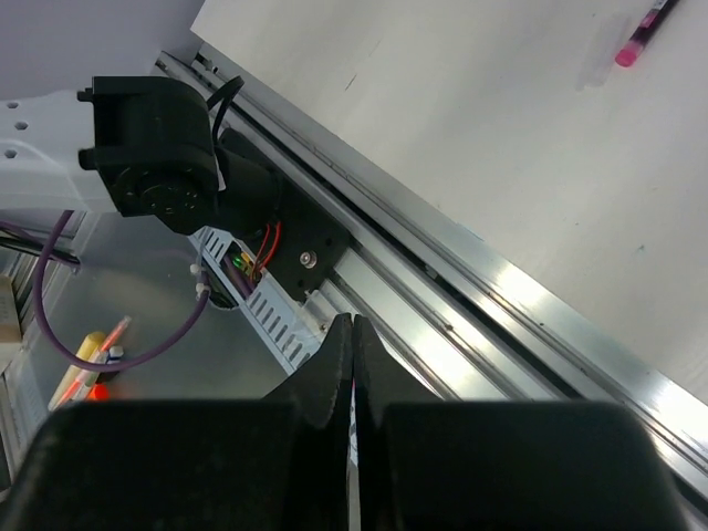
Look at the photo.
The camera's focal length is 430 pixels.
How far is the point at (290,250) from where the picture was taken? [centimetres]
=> 35.6 cm
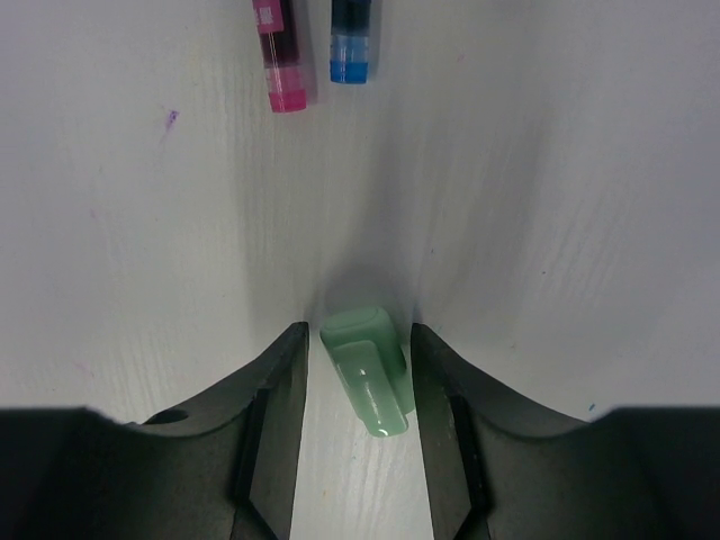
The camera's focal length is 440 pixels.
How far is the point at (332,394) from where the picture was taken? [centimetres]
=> 16.7 cm
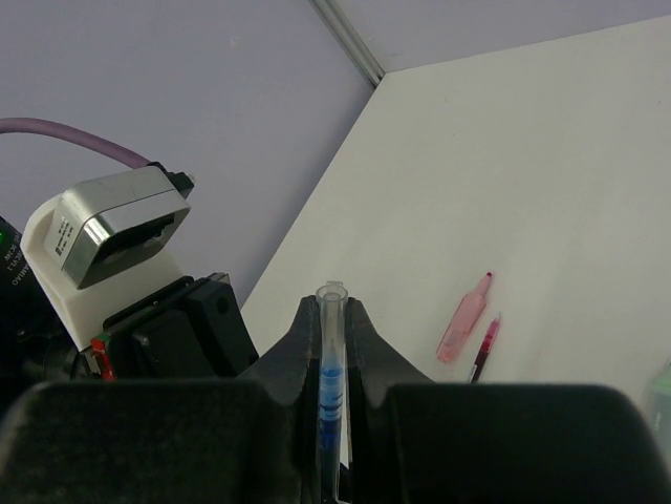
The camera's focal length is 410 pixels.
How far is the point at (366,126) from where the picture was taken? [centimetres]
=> 82.0 cm
